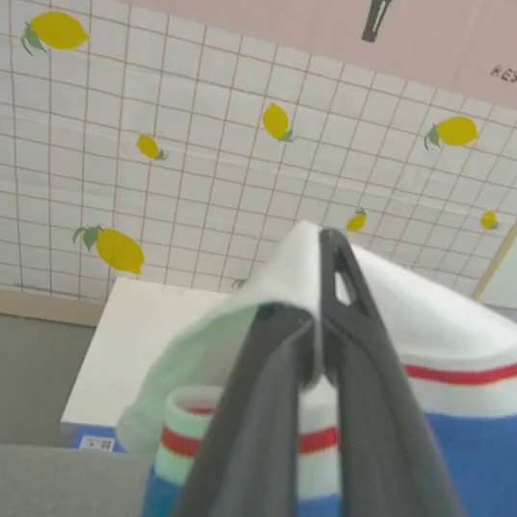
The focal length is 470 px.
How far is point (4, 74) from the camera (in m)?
0.641
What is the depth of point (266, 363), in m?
0.071
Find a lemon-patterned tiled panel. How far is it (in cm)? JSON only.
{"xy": [70, 153], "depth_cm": 71.2}
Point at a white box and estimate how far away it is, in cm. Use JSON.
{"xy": [138, 347], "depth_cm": 74.6}
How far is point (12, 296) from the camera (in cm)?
85.9
